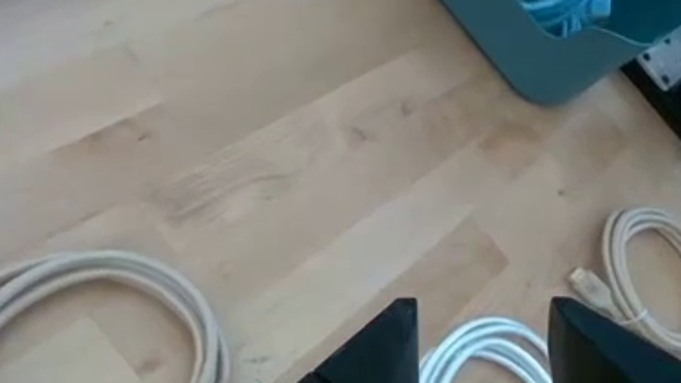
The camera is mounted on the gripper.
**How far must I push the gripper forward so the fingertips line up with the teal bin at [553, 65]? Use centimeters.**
40.5 cm

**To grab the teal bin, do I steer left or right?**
right

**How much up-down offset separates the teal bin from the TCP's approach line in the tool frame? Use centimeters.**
up: 0.6 cm

